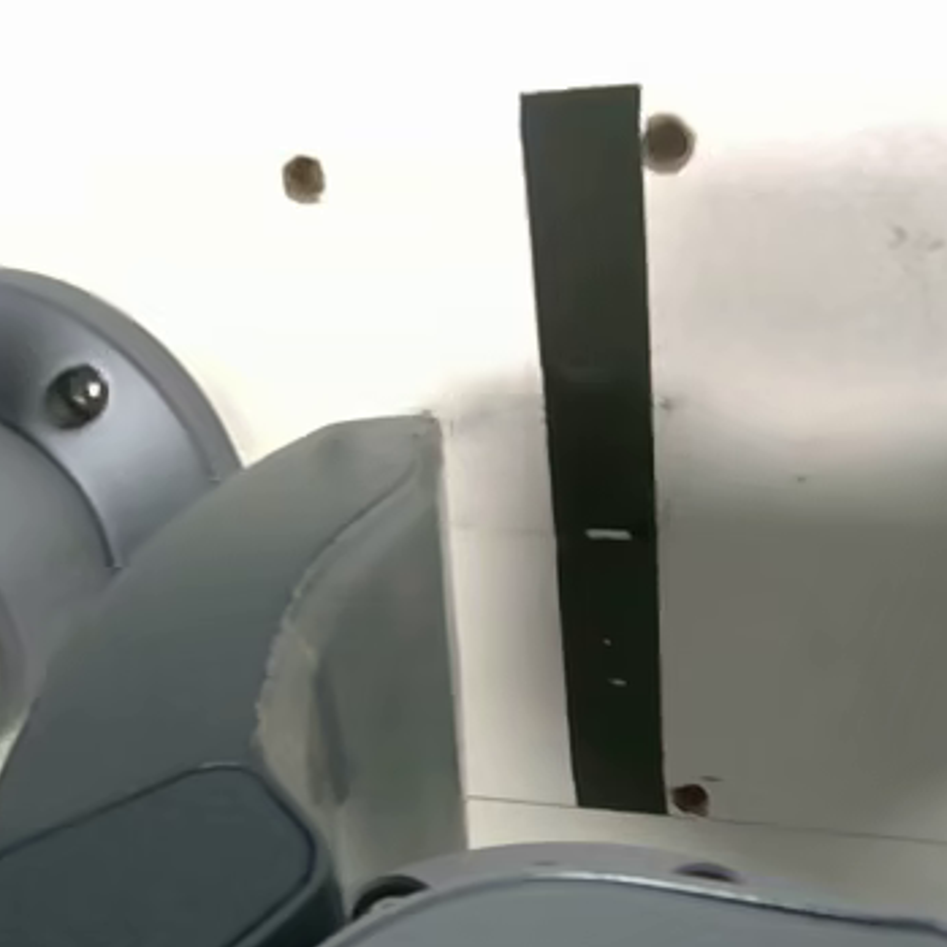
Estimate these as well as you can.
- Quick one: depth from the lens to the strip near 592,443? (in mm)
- Around 199 millimeters.
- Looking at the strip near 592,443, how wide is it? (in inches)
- 0.8 inches wide.
